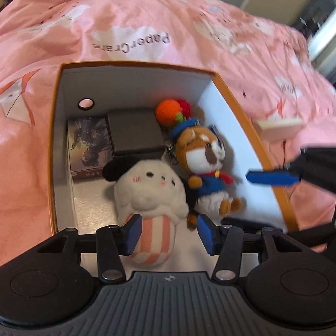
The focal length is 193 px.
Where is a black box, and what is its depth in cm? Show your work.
Location: (135, 132)
Endpoints: (109, 135), (161, 133)
Apparent size = sqrt((161 - 109)^2 + (135 - 133)^2) = 52 px
Real size: about 7.2 cm
Distance = focal length * real size / apparent size = 193 * 7.2 / 52 = 26.7 cm
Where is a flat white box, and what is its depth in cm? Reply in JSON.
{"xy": [279, 127], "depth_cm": 33.0}
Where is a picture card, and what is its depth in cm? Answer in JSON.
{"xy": [88, 150], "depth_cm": 23.3}
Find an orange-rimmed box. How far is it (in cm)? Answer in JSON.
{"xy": [235, 108], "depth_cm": 23.0}
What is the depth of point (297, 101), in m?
0.502
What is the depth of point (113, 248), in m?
0.081
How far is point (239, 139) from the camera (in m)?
0.234
